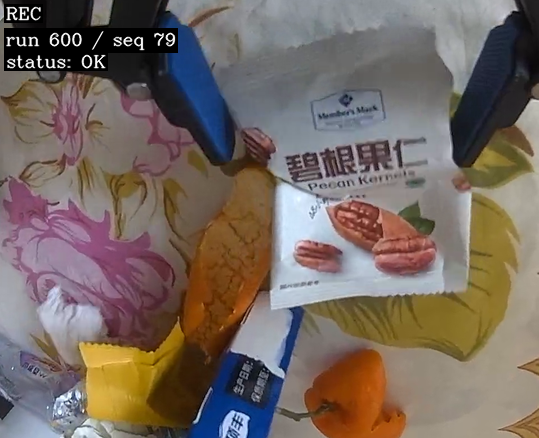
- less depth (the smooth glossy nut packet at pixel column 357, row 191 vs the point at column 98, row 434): smooth glossy nut packet at pixel column 357, row 191
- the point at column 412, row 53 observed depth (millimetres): 98
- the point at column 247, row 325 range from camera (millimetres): 134
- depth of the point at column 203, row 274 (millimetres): 144
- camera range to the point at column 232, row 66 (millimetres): 123
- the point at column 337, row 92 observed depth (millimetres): 102
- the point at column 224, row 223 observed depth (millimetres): 138
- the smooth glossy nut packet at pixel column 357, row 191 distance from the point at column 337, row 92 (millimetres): 33
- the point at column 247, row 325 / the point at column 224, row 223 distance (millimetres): 42
